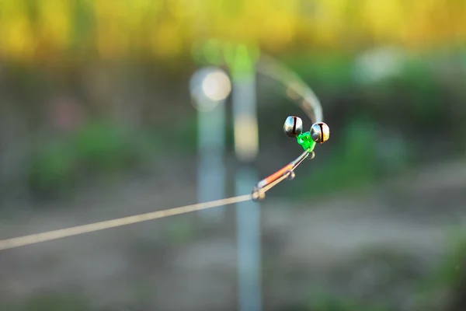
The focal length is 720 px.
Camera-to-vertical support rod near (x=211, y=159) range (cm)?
~110.5 cm
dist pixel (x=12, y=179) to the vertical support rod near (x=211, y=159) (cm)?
~29.5 cm
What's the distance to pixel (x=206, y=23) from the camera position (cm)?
~108.3 cm
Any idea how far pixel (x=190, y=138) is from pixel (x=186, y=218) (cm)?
~12.6 cm
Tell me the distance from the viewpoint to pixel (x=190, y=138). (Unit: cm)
~110.1 cm
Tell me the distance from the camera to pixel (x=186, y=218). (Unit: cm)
~106.3 cm
